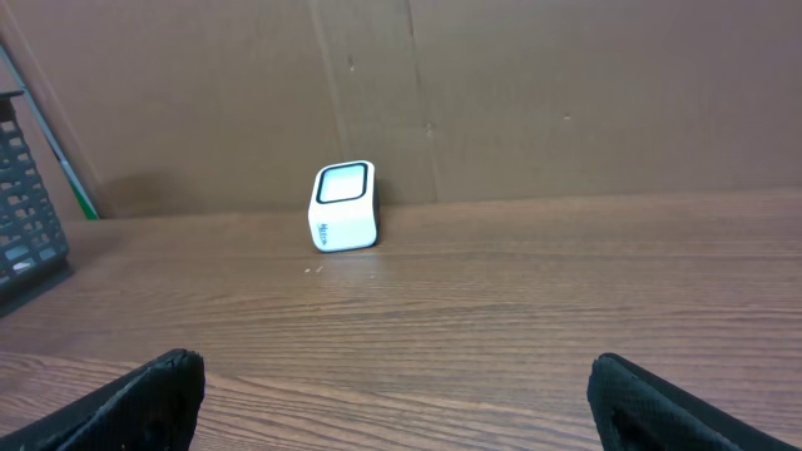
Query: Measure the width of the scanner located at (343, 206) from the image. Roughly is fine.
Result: 9 cm
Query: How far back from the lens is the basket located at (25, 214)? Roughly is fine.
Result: 58 cm
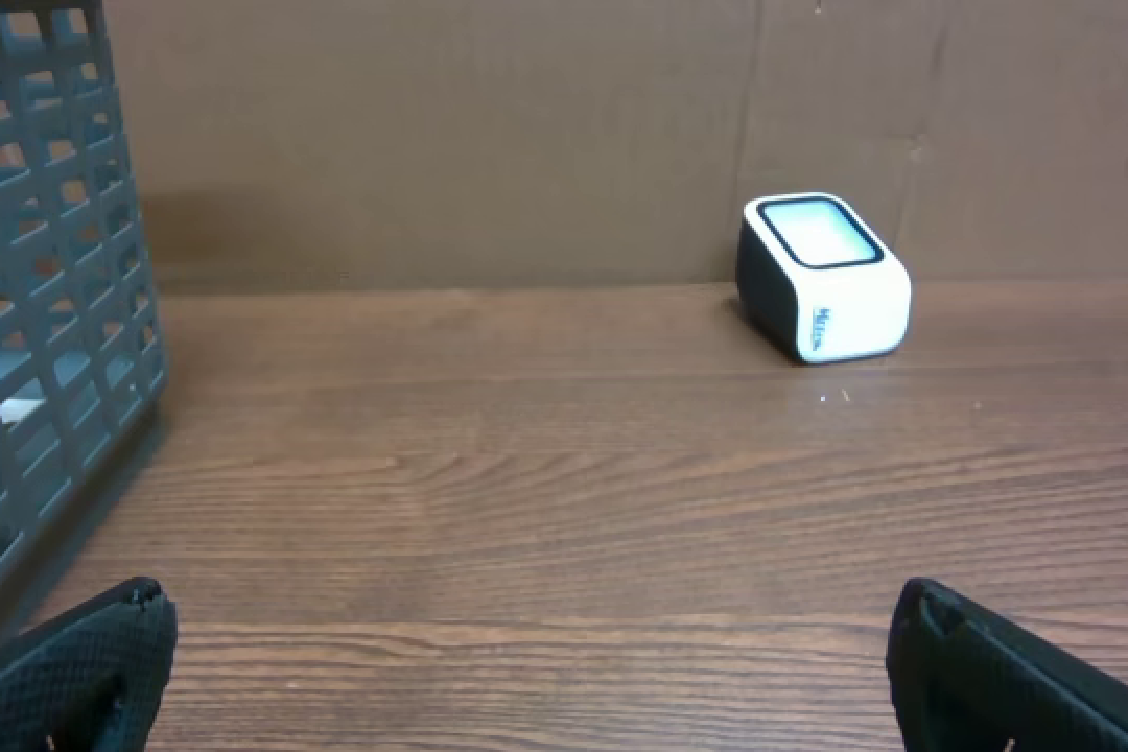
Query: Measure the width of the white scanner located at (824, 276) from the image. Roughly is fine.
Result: 12 cm
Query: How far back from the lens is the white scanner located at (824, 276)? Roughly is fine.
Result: 46 cm
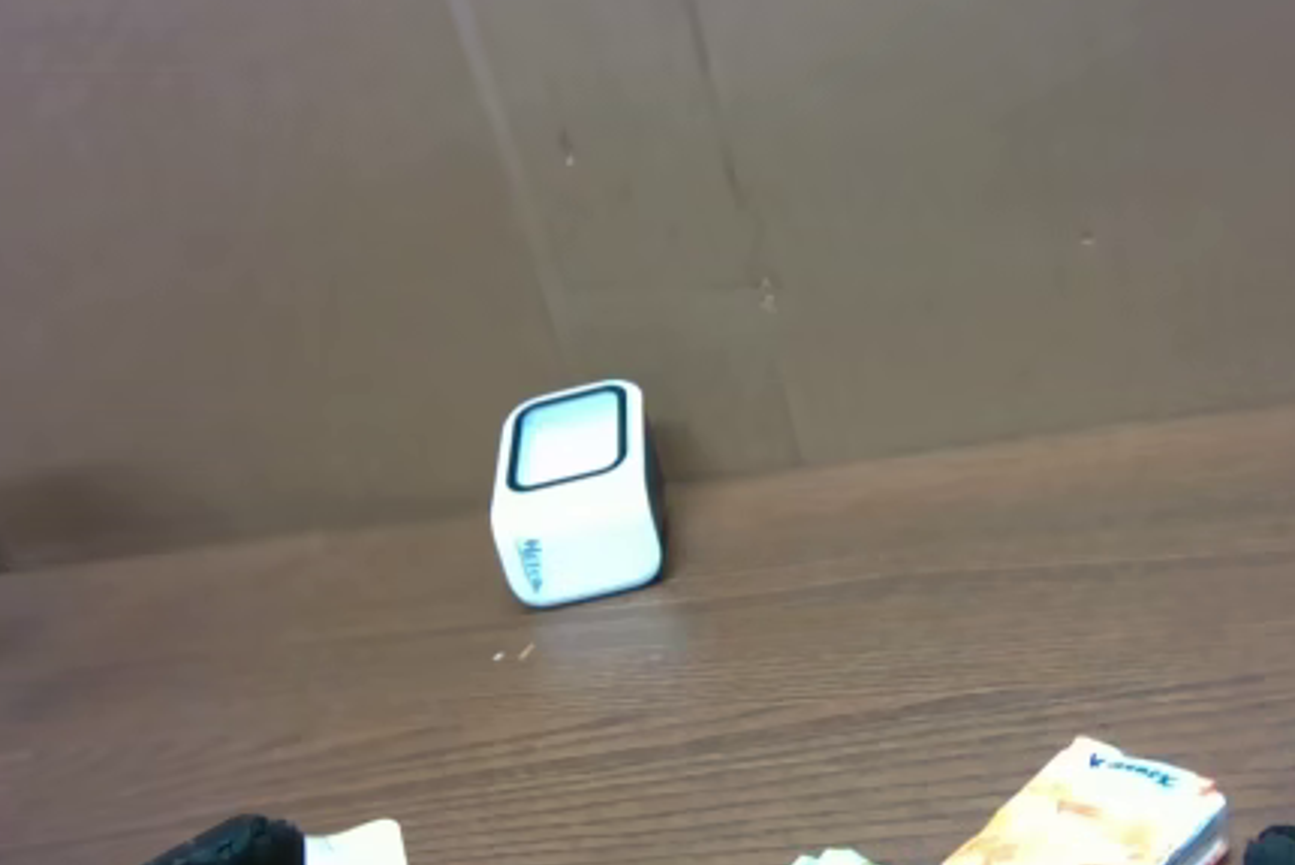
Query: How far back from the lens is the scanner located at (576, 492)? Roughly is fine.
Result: 54 cm
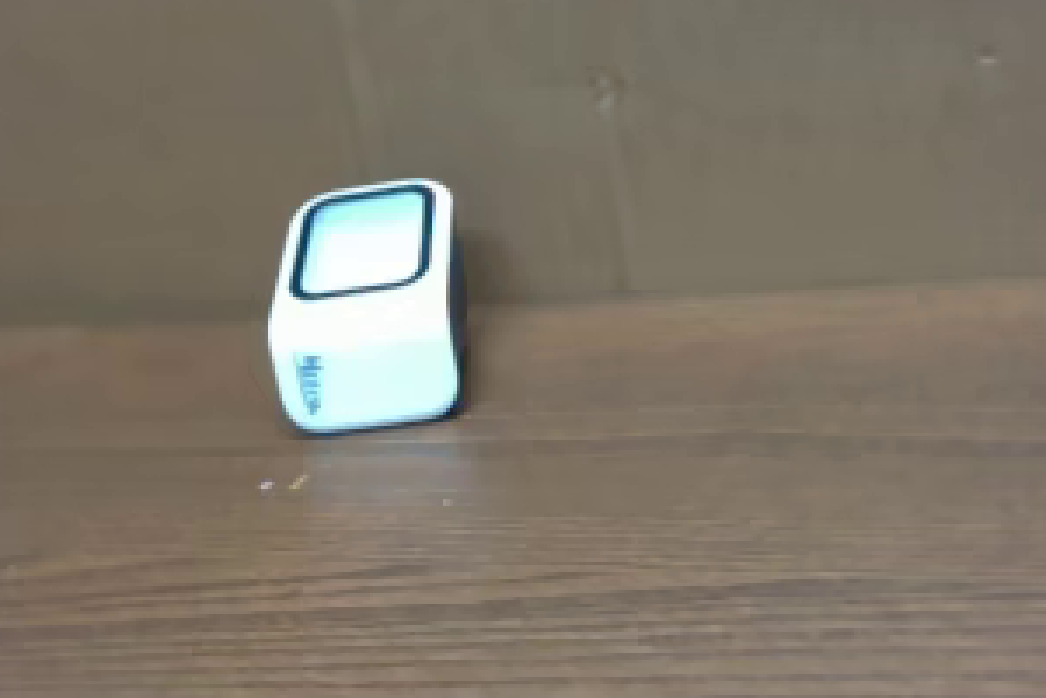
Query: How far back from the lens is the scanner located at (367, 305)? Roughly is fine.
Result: 54 cm
